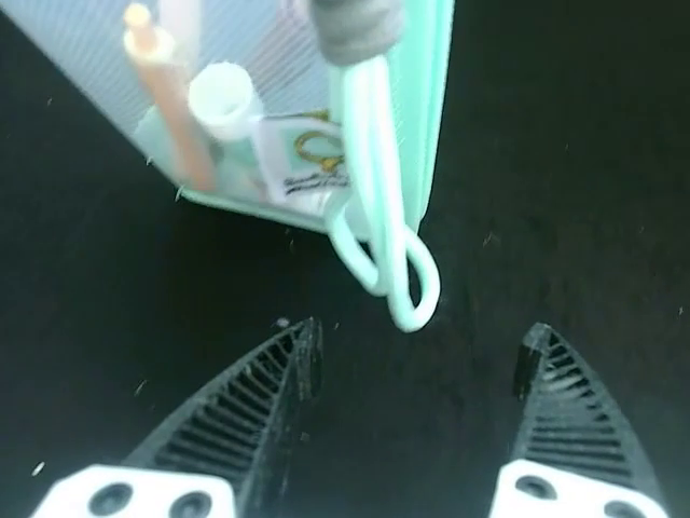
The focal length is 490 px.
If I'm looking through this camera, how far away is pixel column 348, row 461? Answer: 219 mm
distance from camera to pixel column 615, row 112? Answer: 269 mm
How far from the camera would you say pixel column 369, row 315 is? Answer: 241 mm
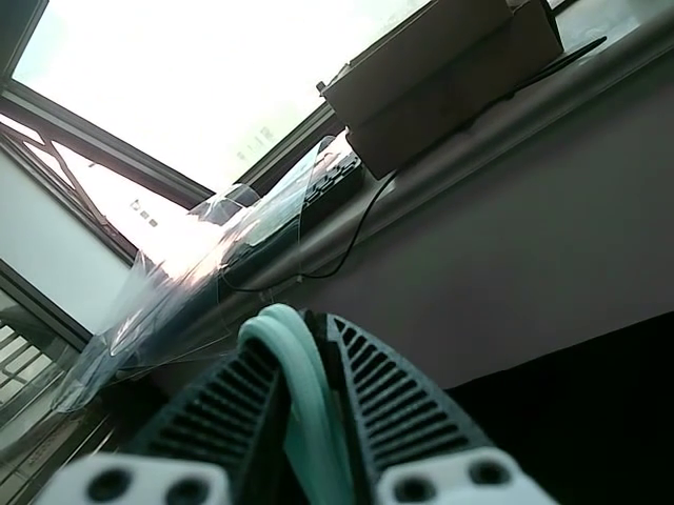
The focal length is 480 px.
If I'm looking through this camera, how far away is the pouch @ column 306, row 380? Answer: 114 mm
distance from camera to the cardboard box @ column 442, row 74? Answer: 367 mm
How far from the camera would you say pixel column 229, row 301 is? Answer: 539 mm
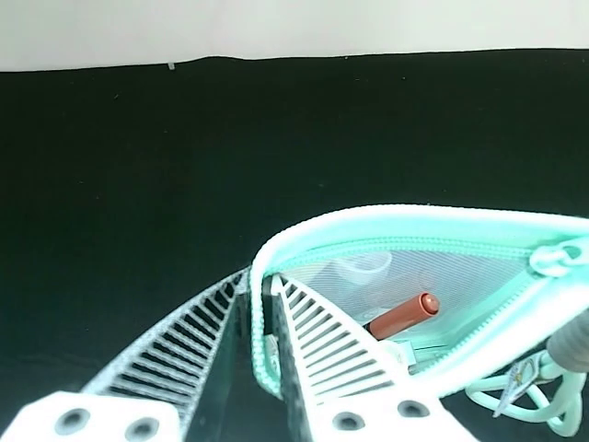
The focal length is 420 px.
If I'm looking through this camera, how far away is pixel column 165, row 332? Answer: 99 mm
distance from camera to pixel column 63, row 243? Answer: 316 mm
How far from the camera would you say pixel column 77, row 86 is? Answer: 342 mm
